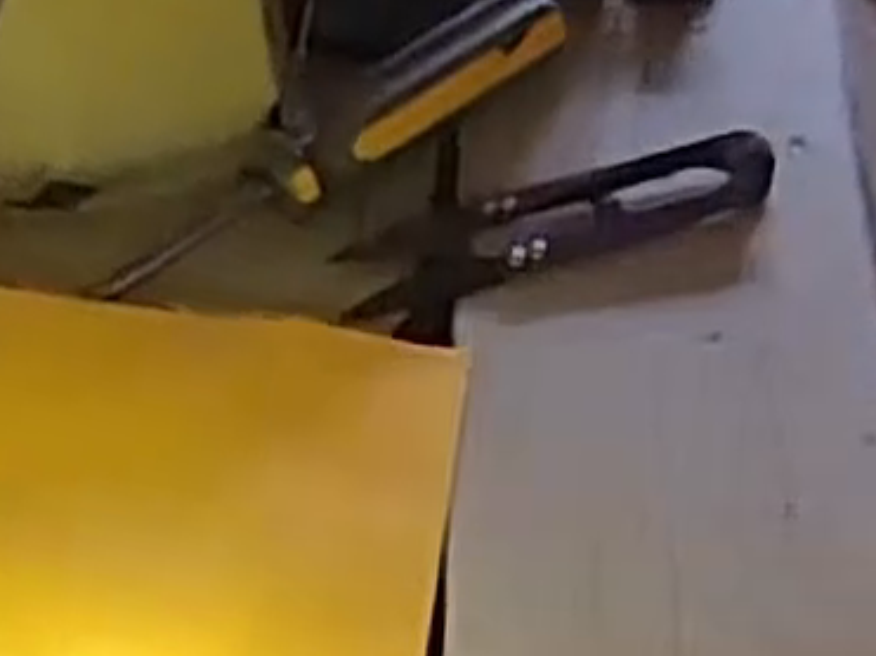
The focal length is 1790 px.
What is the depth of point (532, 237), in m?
0.396
